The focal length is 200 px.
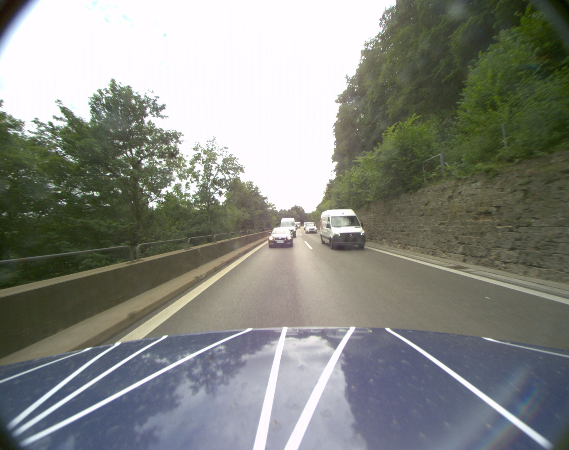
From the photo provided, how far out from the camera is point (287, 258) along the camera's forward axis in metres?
10.2

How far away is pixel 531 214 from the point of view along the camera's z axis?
5.26 metres

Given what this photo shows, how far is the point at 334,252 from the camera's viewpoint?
11.8m

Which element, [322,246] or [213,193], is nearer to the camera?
[322,246]

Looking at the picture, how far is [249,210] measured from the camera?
41334 mm

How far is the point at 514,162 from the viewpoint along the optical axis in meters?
6.29

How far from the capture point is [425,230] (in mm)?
9152

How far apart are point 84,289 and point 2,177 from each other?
7888 mm

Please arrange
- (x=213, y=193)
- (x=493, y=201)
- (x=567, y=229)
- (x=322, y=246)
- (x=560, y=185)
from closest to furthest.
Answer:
(x=567, y=229), (x=560, y=185), (x=493, y=201), (x=322, y=246), (x=213, y=193)

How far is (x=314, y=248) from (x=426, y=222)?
656 centimetres

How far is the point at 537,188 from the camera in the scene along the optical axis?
5.23 meters

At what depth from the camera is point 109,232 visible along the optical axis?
9.22 meters

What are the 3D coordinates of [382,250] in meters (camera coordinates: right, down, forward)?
(5.73, 1.37, 11.86)

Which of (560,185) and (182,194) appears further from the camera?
(182,194)

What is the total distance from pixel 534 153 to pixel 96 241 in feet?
65.4

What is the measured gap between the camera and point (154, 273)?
4.97 m

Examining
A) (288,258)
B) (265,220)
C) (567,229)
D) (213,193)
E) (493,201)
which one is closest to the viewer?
(567,229)

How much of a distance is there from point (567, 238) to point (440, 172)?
5735 mm

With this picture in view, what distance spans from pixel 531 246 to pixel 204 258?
9883 mm

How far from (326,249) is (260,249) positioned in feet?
15.3

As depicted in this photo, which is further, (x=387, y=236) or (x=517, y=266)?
(x=387, y=236)

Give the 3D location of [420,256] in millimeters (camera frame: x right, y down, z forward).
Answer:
(6135, 1319, 9101)

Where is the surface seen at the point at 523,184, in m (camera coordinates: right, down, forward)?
(6.59, -1.19, 5.54)
